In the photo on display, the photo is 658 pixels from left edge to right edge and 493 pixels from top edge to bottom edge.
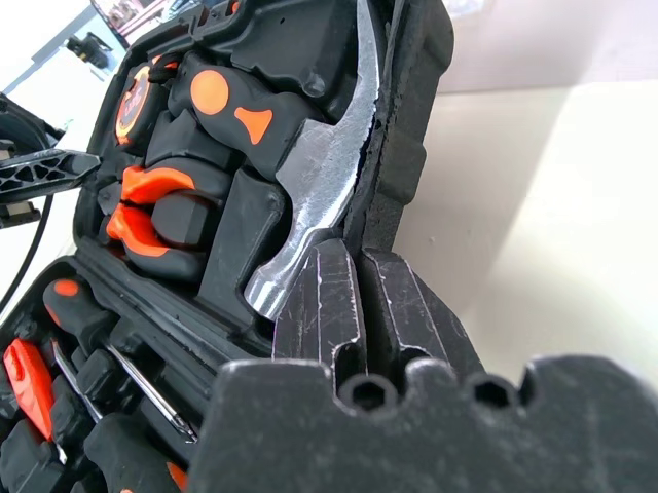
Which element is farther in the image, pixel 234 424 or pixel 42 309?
pixel 42 309

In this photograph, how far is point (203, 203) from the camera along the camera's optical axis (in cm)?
17.2

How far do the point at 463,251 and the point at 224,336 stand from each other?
82 mm

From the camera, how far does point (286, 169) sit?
0.128 metres

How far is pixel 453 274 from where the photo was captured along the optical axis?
0.433ft

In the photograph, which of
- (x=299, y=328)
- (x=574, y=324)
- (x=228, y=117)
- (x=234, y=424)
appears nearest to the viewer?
(x=234, y=424)

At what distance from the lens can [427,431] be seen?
0.043 m

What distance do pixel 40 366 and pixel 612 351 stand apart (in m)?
0.257

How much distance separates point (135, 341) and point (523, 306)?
0.154m

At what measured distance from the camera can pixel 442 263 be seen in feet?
0.447

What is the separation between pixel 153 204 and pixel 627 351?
0.657ft

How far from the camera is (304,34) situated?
0.435ft

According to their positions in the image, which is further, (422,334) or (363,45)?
(363,45)

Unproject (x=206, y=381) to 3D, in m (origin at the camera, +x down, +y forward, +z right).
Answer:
(0.046, 0.136, -0.040)

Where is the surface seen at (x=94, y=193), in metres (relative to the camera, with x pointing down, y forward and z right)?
(-0.033, 0.260, -0.149)

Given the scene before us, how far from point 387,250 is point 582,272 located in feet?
0.181

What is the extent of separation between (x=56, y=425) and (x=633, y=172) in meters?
0.239

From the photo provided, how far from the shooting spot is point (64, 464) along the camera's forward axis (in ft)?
0.547

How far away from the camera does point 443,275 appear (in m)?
0.134

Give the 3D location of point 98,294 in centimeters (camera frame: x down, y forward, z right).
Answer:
(2.6, 21.3, -12.0)

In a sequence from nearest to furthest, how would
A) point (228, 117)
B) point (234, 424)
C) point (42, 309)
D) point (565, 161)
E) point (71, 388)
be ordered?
point (234, 424) < point (565, 161) < point (228, 117) < point (71, 388) < point (42, 309)

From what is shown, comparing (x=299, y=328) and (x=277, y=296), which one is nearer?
(x=299, y=328)

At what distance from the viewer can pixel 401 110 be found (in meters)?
0.101
